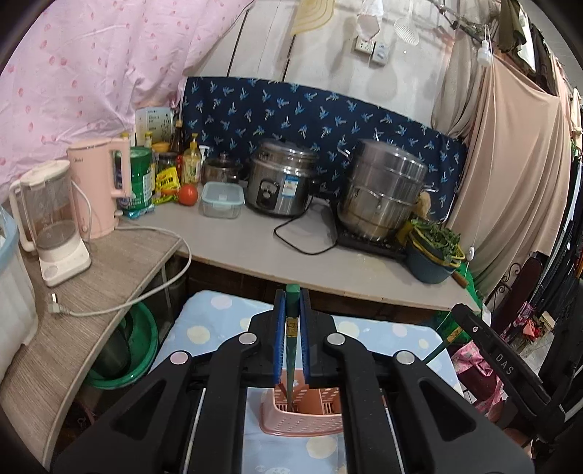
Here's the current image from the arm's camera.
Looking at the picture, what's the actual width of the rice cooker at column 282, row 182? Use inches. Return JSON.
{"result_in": 8.9}
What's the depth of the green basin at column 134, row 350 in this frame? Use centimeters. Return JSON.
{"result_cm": 50.1}
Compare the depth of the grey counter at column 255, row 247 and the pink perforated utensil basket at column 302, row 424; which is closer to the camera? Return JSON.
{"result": "pink perforated utensil basket"}
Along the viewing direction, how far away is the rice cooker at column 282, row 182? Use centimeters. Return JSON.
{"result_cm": 74.7}
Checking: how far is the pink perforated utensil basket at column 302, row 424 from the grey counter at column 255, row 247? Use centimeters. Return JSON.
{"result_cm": 48.5}
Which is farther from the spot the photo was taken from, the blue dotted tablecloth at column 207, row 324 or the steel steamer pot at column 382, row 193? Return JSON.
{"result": "steel steamer pot"}
